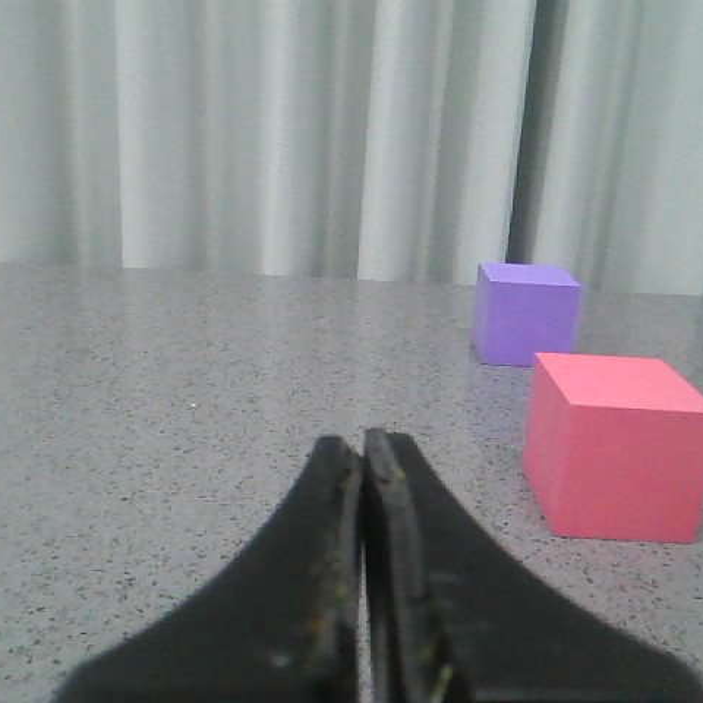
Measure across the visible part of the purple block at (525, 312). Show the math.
Physical size ≈ 7.3 cm
Endpoints: (522, 366), (529, 265)
Size in pixels = √((529 - 522)² + (366 - 265)²) = 101 px
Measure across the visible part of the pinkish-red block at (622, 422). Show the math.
Physical size ≈ 8.1 cm
Endpoints: (615, 537), (626, 357)
Size in pixels = √((626 - 615)² + (537 - 357)²) = 180 px
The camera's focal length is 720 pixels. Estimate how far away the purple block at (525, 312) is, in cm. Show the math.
Distance = focal length × physical size / size in pixels = 720 × 7.3 / 101 = 52.0 cm
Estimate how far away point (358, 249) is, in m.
0.74
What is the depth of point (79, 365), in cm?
45.8
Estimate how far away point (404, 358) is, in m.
0.50
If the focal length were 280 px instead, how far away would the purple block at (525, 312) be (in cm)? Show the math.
Distance = focal length × physical size / size in pixels = 280 × 7.3 / 101 = 20.2 cm
